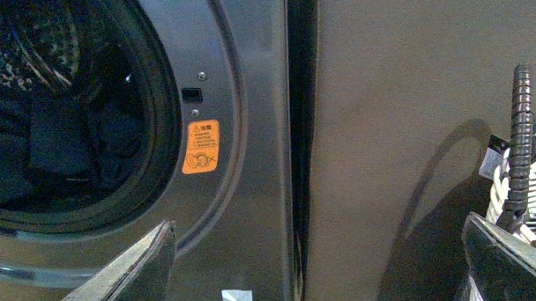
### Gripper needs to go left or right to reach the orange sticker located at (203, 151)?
left

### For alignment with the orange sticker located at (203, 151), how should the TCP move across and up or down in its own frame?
0.089 m to the left, 0.113 m down

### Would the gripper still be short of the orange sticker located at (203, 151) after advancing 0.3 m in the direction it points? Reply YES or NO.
NO

